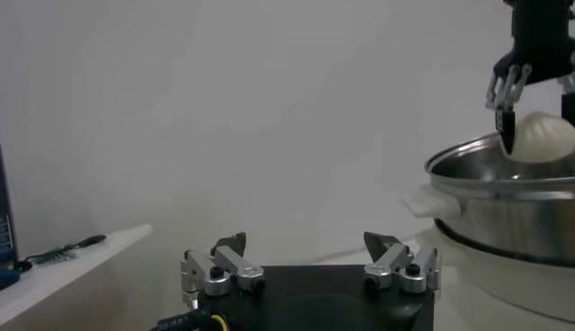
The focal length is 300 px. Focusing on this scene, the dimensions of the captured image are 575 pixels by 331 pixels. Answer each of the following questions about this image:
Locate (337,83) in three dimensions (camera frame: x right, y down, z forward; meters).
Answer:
(0.106, -0.182, 0.646)

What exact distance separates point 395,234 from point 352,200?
137 mm

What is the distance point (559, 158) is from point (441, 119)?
321mm

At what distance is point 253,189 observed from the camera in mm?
697

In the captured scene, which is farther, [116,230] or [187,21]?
[116,230]

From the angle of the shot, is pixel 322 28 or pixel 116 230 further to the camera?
pixel 116 230

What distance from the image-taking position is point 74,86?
0.66 m

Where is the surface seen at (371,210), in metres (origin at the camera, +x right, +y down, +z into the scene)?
(0.195, 0.102, 0.699)

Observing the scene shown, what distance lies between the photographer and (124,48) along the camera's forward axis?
0.65 metres

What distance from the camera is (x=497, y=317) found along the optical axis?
0.30 m

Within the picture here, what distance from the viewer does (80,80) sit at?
66.1 cm

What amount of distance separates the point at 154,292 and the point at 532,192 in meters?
0.81

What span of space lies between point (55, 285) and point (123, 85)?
42.5 cm

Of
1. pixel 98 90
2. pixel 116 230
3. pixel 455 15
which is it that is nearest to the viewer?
pixel 455 15

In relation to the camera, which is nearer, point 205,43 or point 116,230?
point 205,43

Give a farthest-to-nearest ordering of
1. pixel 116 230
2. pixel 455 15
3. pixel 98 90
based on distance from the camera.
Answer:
pixel 116 230
pixel 98 90
pixel 455 15

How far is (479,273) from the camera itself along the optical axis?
30.8 cm

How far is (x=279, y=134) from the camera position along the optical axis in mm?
671

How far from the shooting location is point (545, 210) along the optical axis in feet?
0.76

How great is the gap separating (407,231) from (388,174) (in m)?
0.15

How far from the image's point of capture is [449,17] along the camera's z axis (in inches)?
24.06

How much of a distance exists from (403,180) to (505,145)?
304 millimetres

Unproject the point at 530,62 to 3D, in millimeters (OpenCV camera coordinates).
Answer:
(276, -119, 335)
